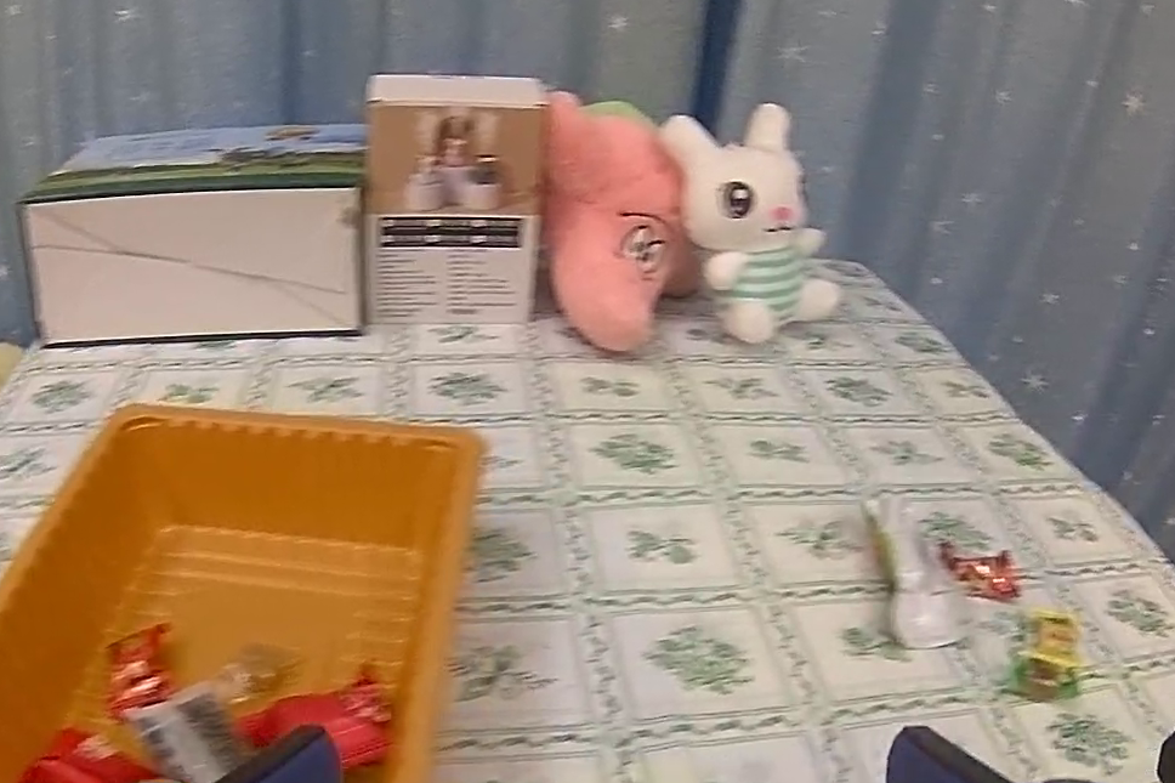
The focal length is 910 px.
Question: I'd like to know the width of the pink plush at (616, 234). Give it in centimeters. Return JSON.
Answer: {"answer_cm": 10.9}

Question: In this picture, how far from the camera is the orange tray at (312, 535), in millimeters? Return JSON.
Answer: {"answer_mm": 482}

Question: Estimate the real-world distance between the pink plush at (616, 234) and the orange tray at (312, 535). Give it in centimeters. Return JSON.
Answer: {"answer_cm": 35.6}

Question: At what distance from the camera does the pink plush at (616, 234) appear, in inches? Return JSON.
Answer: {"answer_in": 27.3}

